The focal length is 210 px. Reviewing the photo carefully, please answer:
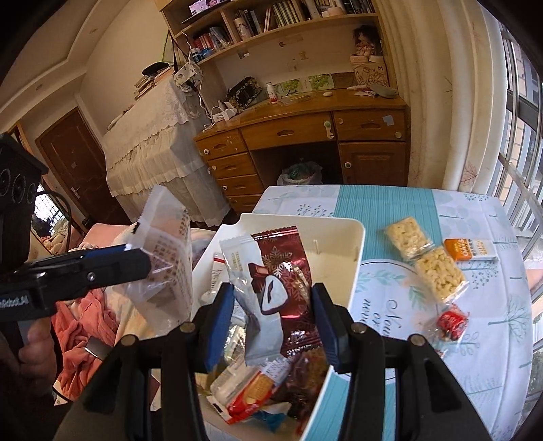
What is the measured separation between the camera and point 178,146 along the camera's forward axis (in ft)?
3.825

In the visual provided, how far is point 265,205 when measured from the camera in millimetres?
524

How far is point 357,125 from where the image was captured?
0.776 metres

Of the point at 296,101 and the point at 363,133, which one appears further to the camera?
the point at 296,101

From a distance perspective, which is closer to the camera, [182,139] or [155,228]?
[155,228]

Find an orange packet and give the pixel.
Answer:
[468, 249]

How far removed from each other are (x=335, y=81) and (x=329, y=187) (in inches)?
42.14

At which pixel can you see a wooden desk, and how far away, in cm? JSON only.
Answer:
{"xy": [305, 132], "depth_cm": 90.4}

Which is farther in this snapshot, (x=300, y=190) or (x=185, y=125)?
(x=185, y=125)

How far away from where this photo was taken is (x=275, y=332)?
105mm

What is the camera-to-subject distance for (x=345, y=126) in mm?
805

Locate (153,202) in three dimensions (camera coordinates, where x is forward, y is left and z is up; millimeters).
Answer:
(140, 91, 24)

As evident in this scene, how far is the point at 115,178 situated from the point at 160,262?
2245mm

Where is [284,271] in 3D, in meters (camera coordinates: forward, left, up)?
(0.122, -0.007, -0.023)

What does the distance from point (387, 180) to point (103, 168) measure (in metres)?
3.495

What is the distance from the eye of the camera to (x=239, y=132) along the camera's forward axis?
1.018m

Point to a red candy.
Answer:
(450, 321)

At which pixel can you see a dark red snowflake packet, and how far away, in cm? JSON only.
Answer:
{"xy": [288, 271], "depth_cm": 12.2}

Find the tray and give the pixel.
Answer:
[356, 244]

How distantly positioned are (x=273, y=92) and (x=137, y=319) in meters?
1.314

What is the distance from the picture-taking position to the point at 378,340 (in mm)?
66

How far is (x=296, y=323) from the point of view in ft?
0.351
